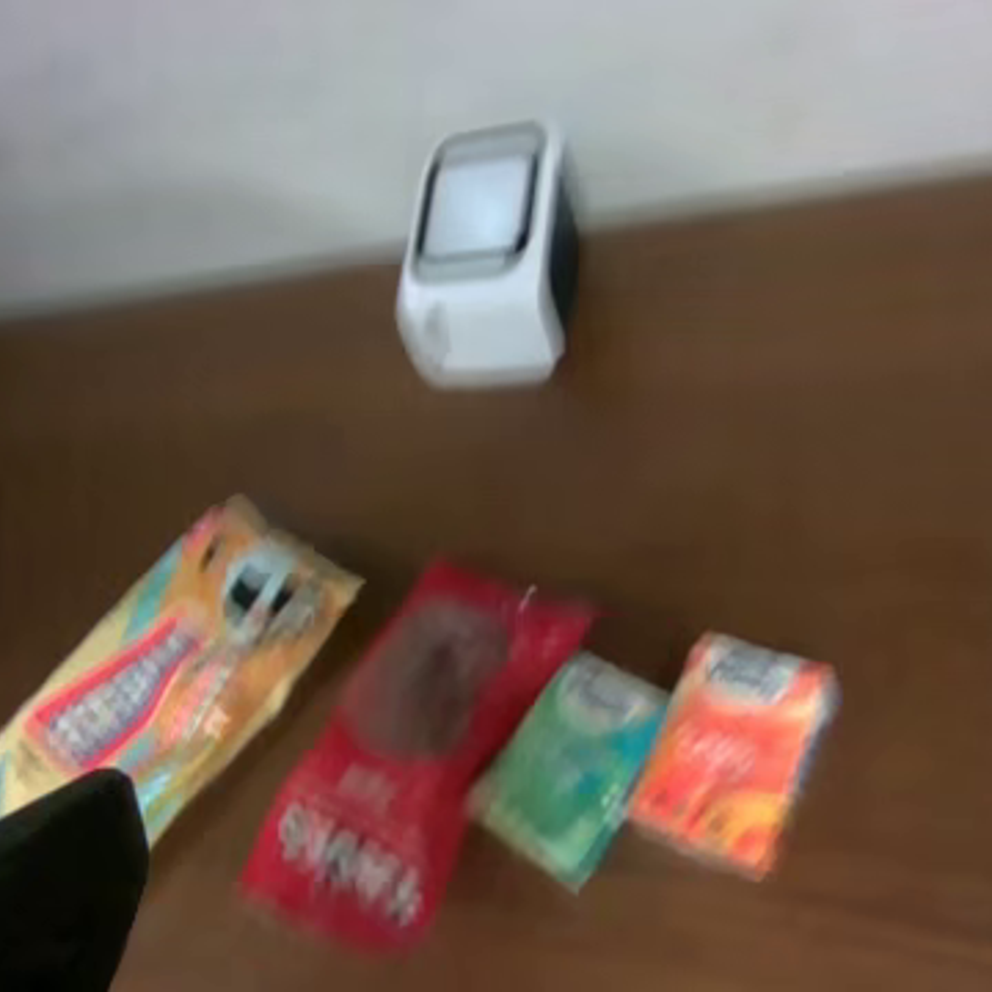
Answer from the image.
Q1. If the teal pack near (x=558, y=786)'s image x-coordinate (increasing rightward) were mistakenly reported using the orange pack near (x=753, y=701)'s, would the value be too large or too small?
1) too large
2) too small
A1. 1

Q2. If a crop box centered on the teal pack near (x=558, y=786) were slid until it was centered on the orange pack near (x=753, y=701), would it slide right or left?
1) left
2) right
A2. 2

